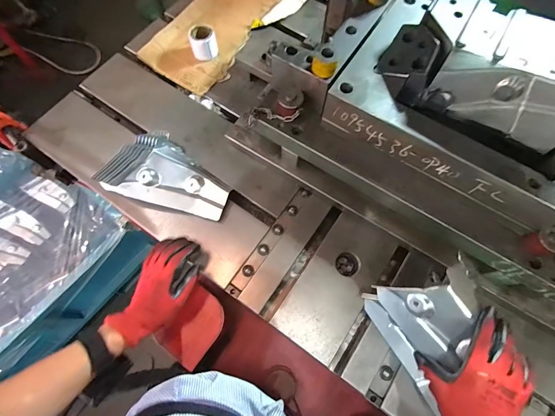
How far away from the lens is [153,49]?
747 millimetres

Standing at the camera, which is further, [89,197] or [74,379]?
[89,197]

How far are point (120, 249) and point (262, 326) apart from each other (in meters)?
0.884

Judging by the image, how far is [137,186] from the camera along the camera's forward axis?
58.0 centimetres

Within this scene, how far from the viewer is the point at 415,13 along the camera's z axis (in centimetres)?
51.5

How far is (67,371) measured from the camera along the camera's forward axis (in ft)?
1.233

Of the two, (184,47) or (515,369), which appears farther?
(184,47)

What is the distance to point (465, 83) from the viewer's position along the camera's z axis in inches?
16.66

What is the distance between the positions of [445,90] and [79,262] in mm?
1326

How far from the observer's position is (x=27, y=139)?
644mm

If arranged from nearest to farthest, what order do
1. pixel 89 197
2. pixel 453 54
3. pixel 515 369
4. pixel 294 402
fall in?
pixel 515 369
pixel 453 54
pixel 294 402
pixel 89 197

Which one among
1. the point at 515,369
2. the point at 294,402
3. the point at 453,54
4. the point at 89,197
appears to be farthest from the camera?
the point at 89,197

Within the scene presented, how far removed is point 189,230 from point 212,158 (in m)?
0.162

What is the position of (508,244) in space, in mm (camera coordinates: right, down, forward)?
(360, 57, 460)

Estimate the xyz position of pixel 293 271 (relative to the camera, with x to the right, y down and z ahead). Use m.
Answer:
(0.034, 0.130, 0.600)

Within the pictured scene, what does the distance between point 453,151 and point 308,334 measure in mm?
378

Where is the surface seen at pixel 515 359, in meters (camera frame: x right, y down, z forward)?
(0.311, 0.198, 0.386)

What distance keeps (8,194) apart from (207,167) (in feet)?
4.219

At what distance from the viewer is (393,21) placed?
1.656 ft

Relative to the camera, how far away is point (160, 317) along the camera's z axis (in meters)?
0.457

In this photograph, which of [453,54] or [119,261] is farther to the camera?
[119,261]

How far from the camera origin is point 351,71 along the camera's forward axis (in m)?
0.465

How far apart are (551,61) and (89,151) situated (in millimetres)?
906
